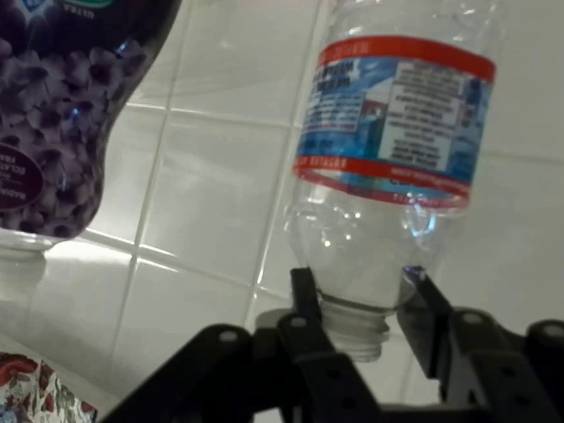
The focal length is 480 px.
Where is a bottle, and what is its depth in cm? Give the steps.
Position in the image: (389, 144)
Edge pixels: (297, 152), (470, 188)
Span in the image = √((470 - 297)² + (188 - 152)²) = 177 px
Real span ≈ 5.4 cm
Distance from the camera = focal length × real span / span in the image = 480 × 5.4 / 177 = 14.6 cm
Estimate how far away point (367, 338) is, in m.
0.154
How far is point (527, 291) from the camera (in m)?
0.241
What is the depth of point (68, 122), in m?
0.211
